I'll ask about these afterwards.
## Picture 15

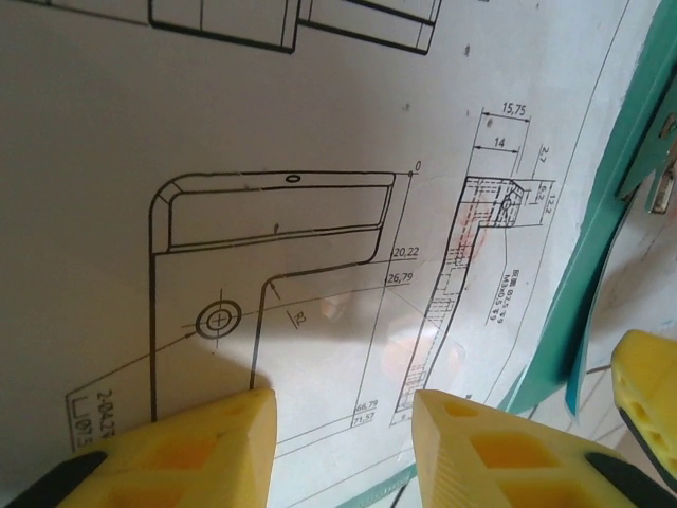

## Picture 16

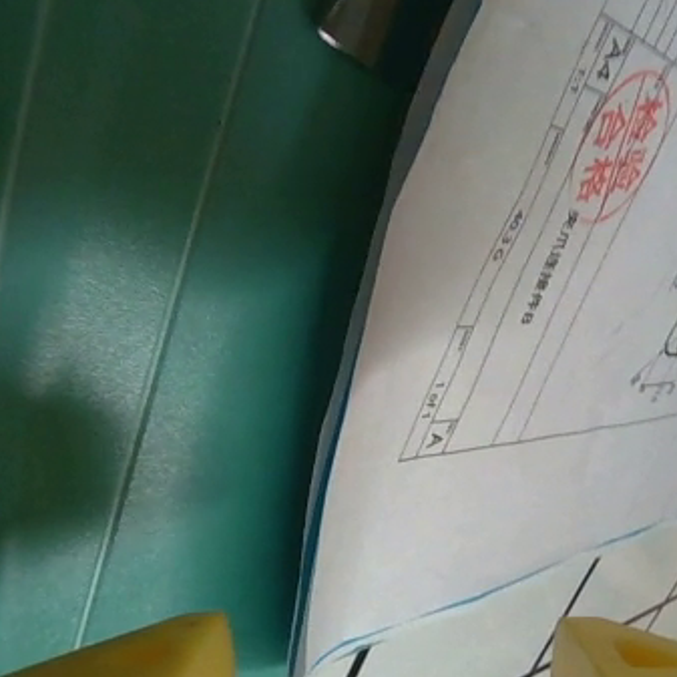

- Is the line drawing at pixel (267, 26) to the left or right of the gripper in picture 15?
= left
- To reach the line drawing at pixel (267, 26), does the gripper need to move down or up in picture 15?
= up
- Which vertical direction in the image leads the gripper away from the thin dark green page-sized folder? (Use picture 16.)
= down
